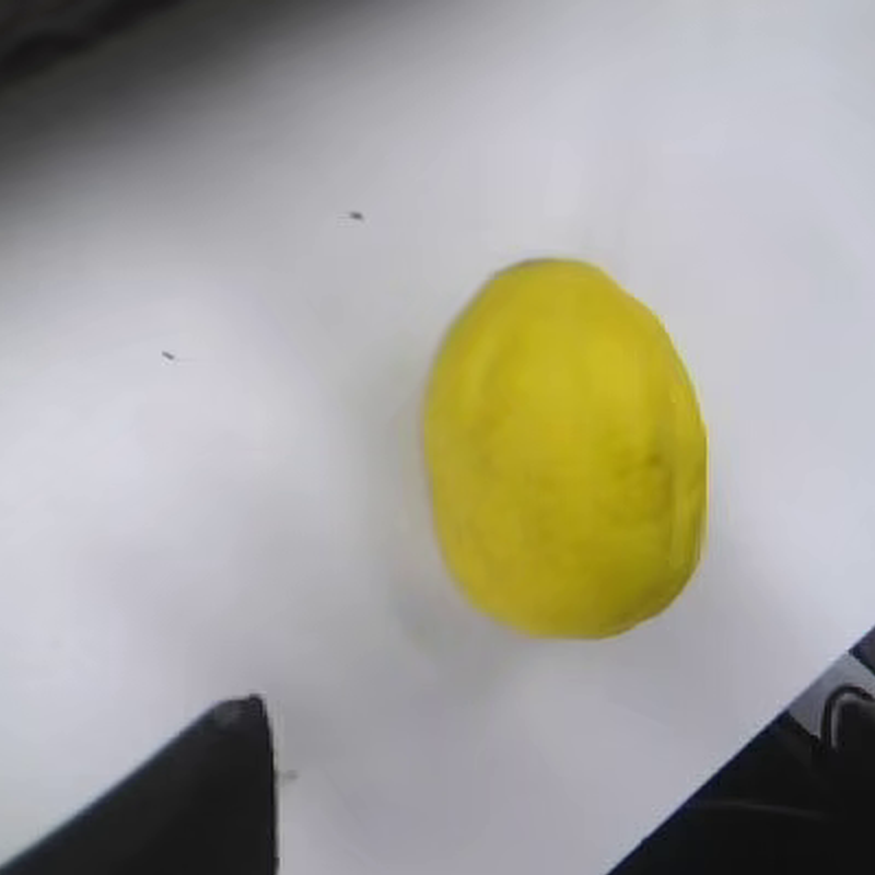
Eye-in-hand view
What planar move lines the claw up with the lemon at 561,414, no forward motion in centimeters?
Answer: right 0.2 cm, up 1.7 cm
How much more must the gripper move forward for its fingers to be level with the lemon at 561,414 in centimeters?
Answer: 9.1 cm
